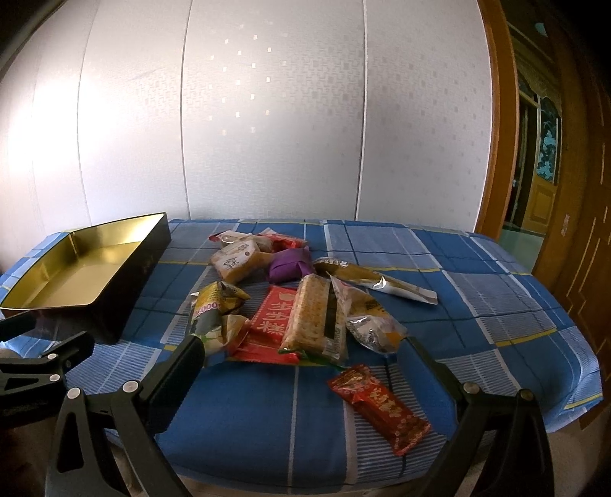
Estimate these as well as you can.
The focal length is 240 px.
How far off is the surface at (469, 272) from whoever took this picture? A rough figure will do.
Answer:
The distance from the camera to the surface at (469, 272) comes out to 313mm.
Quick check: how far is the surface at (141, 334) from the surface at (196, 120)? A rough figure will do.
Answer:
The surface at (196, 120) lies at a distance from the surface at (141, 334) of about 435mm.
Please identify which of the surface at (404, 299) and the surface at (141, 334) is nearest the camera.
Answer:
Of the surface at (141, 334) and the surface at (404, 299), the one nearer the lens is the surface at (141, 334).
please estimate depth for the surface at (425, 90)
A rough figure will do.
Answer:
From where the picture was taken, the surface at (425, 90) is about 352mm away.
